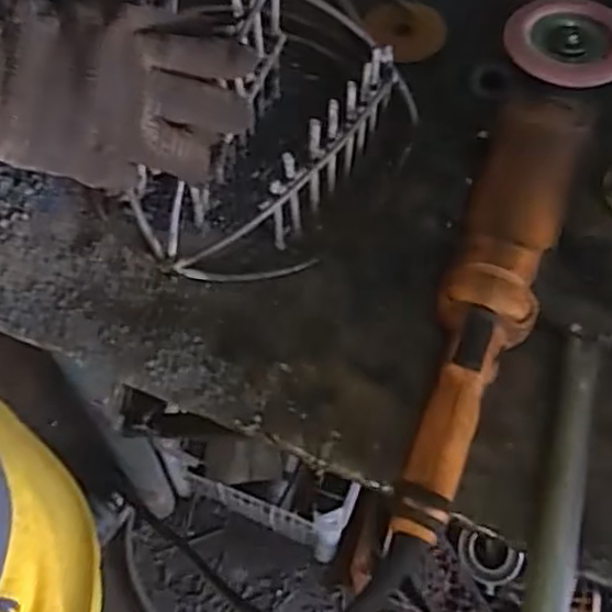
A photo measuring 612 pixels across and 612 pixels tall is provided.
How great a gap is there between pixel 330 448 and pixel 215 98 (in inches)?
8.62

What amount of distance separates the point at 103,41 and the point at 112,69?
0.052 ft

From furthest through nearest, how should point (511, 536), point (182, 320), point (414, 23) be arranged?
point (414, 23), point (182, 320), point (511, 536)

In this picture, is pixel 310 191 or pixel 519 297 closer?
pixel 519 297

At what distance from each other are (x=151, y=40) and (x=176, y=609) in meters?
1.034

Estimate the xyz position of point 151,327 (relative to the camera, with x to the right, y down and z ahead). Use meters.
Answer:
(-0.097, 0.011, 0.468)

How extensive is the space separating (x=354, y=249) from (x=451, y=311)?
3.91 inches

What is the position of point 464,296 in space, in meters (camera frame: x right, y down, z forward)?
(0.096, -0.008, 0.433)

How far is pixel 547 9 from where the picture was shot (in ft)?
1.607

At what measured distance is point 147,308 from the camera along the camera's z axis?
0.475 meters

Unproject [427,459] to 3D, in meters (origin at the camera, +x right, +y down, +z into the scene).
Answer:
(0.066, 0.080, 0.400)

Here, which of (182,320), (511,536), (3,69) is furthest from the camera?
(182,320)

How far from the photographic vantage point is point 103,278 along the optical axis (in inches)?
19.07

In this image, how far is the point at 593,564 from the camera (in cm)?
42.0

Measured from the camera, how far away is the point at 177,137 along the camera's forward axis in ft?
1.338

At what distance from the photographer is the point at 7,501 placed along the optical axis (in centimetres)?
33.4

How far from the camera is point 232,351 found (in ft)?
1.522

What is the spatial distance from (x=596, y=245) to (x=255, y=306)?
253 millimetres

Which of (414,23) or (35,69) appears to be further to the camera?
(414,23)

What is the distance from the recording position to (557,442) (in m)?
0.429

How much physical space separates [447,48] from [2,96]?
36.3cm

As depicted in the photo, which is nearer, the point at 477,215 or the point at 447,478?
the point at 447,478

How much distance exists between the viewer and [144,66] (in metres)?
0.396
